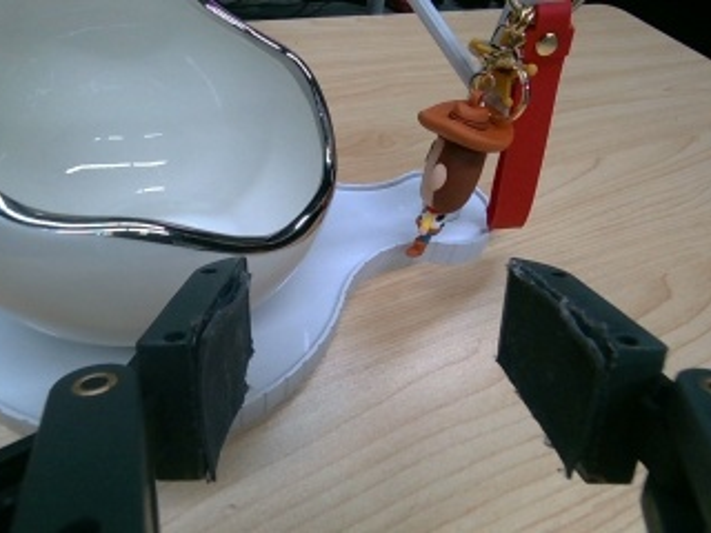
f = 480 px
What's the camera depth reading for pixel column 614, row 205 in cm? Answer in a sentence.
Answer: It's 31cm away.
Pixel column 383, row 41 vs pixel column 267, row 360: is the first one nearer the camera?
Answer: no
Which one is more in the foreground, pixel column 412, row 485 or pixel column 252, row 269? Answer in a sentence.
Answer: Pixel column 252, row 269 sits closer.
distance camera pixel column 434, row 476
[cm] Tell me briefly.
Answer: 18cm, roughly.
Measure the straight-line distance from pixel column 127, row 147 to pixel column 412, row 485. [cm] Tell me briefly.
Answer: Best guess: 17cm.
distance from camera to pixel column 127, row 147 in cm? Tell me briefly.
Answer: 20cm, roughly.
